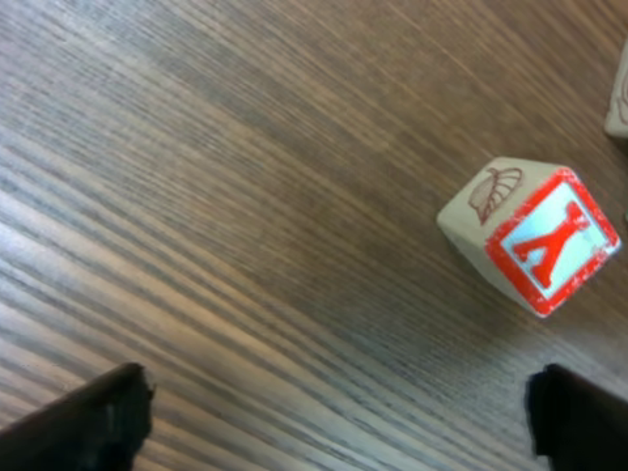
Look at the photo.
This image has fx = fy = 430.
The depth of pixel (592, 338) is 0.146 m.
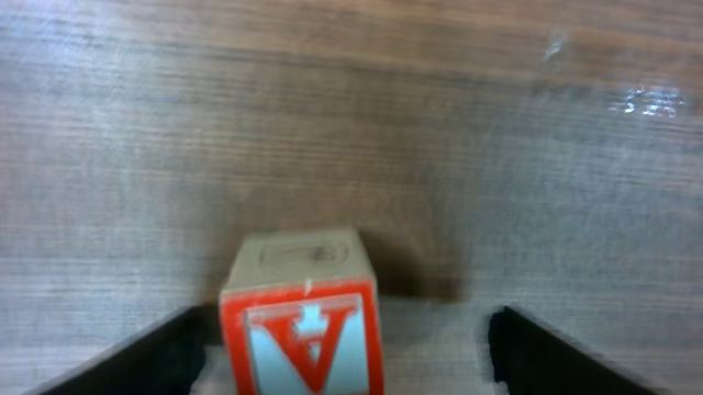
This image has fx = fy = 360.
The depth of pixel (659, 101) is 0.094 m.
